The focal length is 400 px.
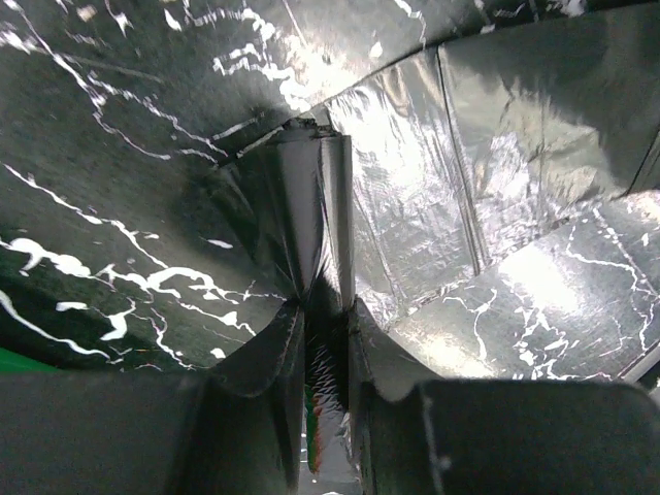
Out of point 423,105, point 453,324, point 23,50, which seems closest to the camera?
point 23,50

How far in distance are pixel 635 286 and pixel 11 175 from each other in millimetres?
336

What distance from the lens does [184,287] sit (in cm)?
18.2

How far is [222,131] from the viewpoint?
6.20 inches

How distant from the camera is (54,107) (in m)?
0.14

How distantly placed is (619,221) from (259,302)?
0.21m

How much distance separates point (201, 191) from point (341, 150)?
0.253 feet

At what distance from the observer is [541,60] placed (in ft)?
0.58

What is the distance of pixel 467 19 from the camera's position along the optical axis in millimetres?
162

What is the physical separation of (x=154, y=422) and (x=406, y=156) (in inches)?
6.45

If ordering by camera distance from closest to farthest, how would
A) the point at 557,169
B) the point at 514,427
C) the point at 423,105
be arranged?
the point at 514,427, the point at 423,105, the point at 557,169

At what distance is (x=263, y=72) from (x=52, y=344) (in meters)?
0.15

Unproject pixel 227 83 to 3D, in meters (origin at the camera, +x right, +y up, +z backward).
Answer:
(-0.039, 0.063, -0.151)

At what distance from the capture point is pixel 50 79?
137 millimetres

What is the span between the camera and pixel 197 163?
0.16 m

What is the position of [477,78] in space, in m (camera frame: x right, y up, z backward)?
(0.064, 0.075, -0.173)

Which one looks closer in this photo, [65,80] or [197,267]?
[65,80]

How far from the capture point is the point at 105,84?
0.464ft

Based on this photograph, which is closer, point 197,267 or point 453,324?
point 197,267

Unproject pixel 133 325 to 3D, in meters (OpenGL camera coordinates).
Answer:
(-0.091, -0.034, -0.183)

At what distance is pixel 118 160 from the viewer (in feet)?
0.50

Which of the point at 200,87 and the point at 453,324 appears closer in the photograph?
the point at 200,87

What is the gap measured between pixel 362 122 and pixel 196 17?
73 millimetres
